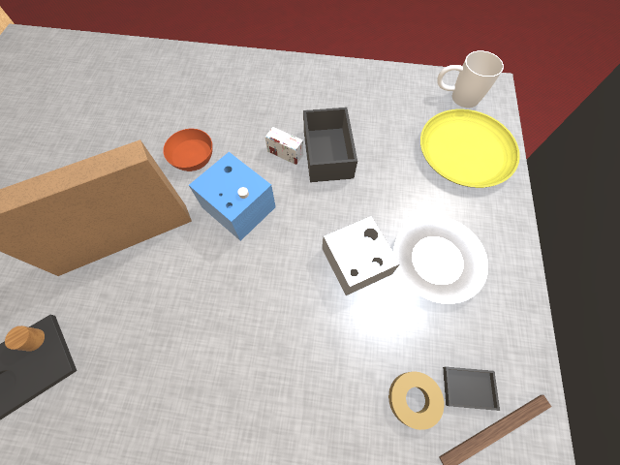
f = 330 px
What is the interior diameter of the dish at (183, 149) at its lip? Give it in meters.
0.089 metres
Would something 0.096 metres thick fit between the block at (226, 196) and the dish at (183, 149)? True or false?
false
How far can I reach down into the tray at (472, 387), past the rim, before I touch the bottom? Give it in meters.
0.009 metres
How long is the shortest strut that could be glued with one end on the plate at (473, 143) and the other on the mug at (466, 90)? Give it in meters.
0.022 metres
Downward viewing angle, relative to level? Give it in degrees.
65°
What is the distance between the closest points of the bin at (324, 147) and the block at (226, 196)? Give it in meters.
0.081 metres
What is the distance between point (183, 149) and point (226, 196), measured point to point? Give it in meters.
0.200 metres
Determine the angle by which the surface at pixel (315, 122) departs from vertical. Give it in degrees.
0°
